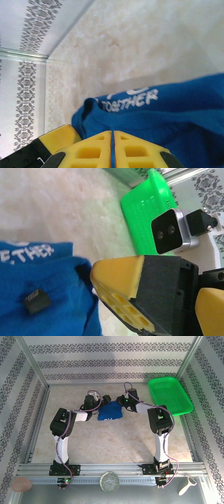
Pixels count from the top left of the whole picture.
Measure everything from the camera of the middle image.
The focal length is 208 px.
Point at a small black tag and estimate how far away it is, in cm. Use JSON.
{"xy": [37, 300], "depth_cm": 13.7}
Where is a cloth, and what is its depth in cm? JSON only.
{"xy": [6, 275], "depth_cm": 13.7}
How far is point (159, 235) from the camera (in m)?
0.225
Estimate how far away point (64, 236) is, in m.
0.272
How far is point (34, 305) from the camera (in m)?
0.135
